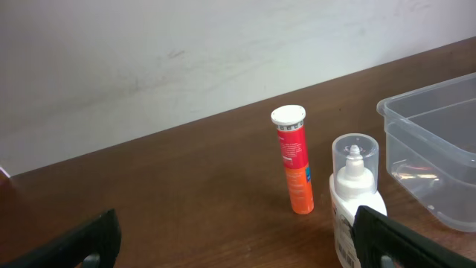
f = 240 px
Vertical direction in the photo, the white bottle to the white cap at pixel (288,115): up.
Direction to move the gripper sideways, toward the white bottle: right.
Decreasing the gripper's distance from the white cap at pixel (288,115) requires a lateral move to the right.
